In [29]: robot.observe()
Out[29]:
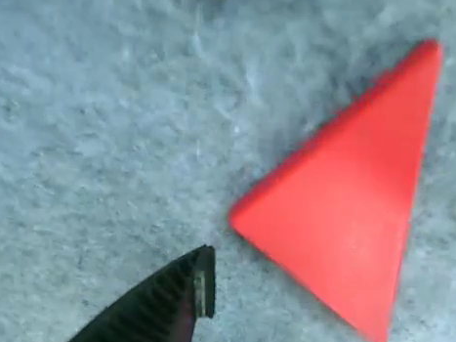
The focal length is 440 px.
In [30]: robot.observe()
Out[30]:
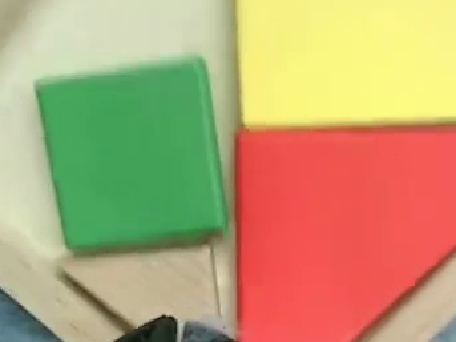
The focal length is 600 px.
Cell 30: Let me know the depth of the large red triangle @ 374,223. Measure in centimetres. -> 12.5
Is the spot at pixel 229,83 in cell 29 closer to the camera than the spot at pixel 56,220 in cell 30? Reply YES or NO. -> YES
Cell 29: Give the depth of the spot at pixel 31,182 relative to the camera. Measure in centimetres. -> 12.5
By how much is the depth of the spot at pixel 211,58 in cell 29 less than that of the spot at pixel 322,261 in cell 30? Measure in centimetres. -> 2.0
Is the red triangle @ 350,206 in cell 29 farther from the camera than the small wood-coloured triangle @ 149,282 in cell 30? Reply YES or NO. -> NO
